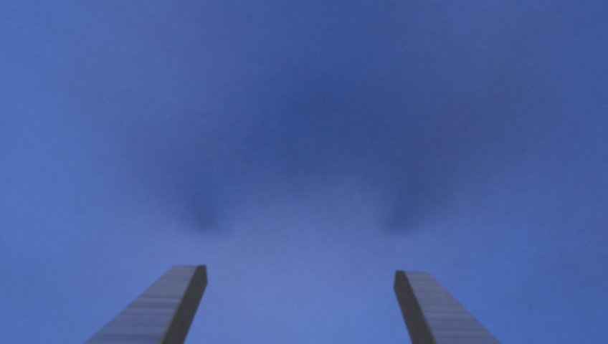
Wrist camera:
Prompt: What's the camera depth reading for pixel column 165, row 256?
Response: 106 mm

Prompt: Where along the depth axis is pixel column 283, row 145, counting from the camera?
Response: 94 mm

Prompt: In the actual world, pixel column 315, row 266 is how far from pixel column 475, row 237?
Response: 48 mm

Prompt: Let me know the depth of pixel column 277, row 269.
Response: 108 mm

